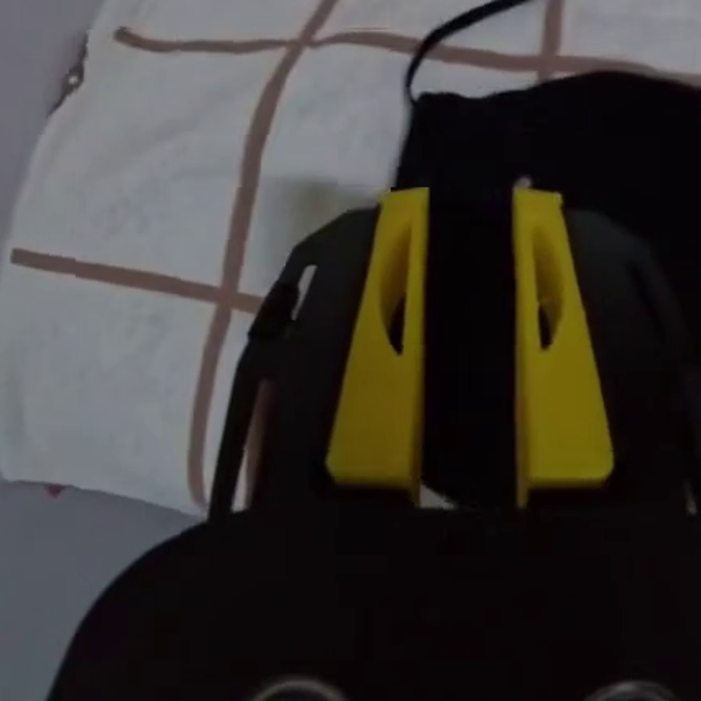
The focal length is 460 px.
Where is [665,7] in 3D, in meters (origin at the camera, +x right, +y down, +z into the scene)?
(0.269, -0.283, 0.254)

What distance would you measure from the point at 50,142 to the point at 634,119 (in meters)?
0.505

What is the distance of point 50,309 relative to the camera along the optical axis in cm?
38.0

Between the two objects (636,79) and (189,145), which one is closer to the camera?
(636,79)

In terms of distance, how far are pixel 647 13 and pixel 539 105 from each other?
16.4cm

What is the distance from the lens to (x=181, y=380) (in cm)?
38.4

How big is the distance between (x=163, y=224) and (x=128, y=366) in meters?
0.124

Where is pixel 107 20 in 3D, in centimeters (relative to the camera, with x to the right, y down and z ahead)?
(-26.4, -29.6, 35.1)

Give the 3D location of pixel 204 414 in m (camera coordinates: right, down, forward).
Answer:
(-0.120, 0.057, 0.386)

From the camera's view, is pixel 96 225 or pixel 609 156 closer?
pixel 609 156

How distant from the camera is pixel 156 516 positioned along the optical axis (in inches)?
17.57

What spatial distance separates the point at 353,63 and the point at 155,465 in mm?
383

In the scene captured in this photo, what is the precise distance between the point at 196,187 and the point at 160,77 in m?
0.123

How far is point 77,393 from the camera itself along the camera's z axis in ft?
1.304

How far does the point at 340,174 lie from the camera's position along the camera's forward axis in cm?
33.3

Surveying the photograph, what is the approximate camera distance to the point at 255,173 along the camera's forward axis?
0.343 metres

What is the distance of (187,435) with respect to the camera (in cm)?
39.2

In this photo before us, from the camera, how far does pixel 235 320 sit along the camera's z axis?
372 mm

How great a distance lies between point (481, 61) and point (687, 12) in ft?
0.676

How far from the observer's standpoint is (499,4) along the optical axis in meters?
0.291
